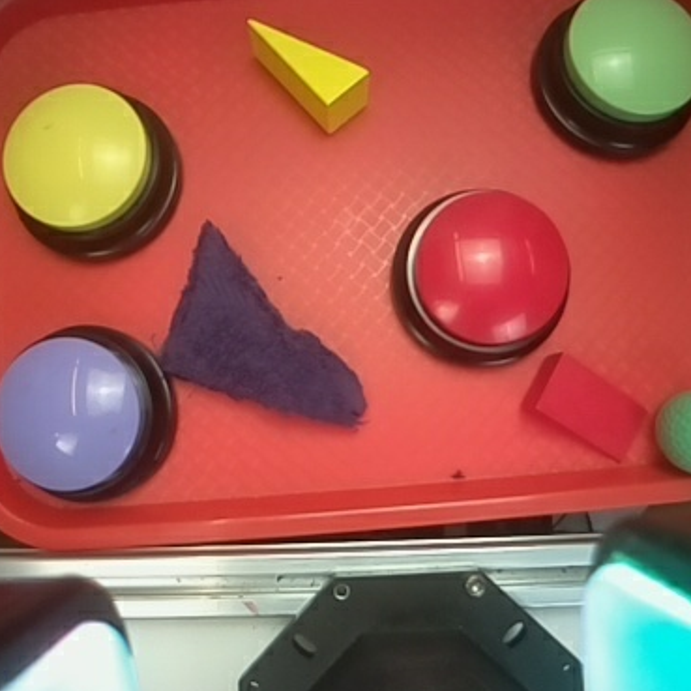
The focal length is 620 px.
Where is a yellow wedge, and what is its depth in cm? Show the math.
Position in the image: (309, 73)
Opposite edges: (272, 26), (359, 114)
Apparent size = √((359 − 272)² + (114 − 26)²) = 124 px
Real size ≈ 5.8 cm
Depth = focal length × real size ÷ apparent size = 620 × 5.8 ÷ 124 = 29.0 cm
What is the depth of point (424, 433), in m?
0.309
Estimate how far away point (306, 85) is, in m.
0.291
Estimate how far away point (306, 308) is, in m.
0.312
